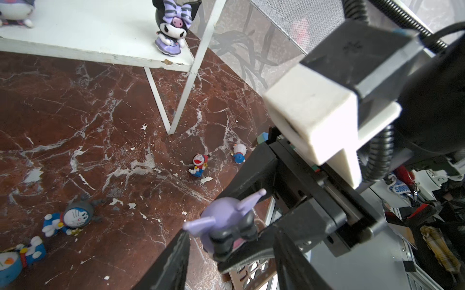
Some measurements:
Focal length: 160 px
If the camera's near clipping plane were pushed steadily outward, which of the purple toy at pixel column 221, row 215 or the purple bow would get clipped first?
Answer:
the purple toy
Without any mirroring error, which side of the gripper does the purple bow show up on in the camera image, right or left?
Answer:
left
